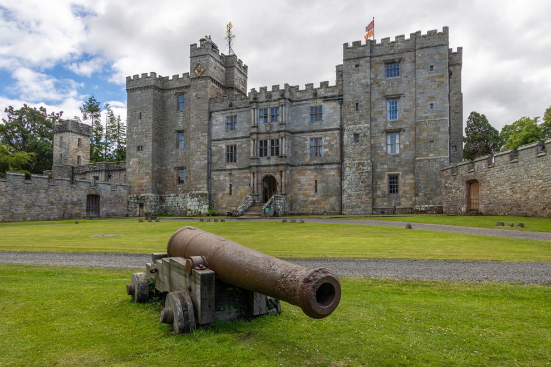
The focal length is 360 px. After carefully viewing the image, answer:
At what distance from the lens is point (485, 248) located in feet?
37.1

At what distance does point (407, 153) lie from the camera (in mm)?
31172

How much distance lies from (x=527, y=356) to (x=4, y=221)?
3690 cm

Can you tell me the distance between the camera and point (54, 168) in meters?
49.2

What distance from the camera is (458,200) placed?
27625 millimetres

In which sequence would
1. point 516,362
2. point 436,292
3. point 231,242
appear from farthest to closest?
point 436,292, point 231,242, point 516,362

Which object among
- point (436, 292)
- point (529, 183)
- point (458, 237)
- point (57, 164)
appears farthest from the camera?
point (57, 164)

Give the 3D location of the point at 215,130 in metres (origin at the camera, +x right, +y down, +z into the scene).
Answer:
(-6.24, -5.55, 38.06)

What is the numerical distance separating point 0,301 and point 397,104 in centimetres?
3115

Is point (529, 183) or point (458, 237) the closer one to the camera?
point (458, 237)

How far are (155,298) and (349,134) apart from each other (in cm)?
2849

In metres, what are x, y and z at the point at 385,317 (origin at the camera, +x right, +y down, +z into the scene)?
(1.55, 1.88, 5.11)

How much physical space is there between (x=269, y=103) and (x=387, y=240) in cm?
2425

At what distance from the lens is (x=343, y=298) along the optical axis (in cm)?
602

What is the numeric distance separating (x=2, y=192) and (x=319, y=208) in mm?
27342

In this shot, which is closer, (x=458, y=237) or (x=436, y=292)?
(x=436, y=292)

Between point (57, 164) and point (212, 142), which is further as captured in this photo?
point (57, 164)

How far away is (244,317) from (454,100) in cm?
3376

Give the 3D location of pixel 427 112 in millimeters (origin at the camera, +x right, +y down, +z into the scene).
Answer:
(12714, -5949, 30578)

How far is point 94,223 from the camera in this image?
1059 inches

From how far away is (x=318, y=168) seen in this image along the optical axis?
3400 centimetres

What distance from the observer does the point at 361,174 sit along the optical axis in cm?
3162

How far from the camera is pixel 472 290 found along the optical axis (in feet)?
21.5
